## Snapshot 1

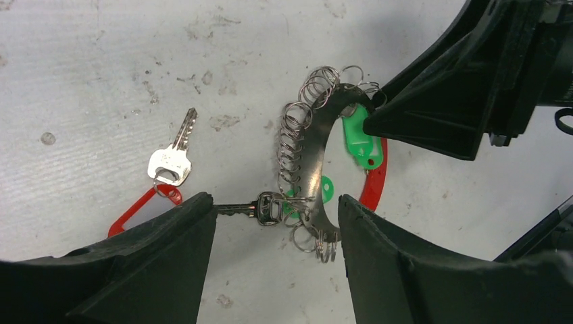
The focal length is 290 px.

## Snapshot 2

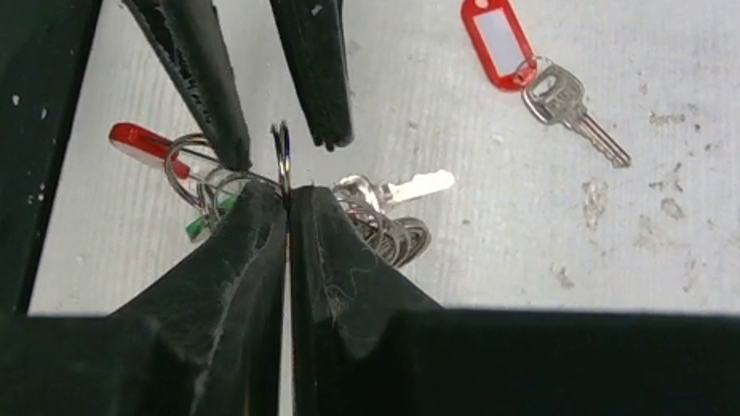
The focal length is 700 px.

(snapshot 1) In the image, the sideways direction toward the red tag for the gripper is left.
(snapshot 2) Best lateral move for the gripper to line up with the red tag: right.
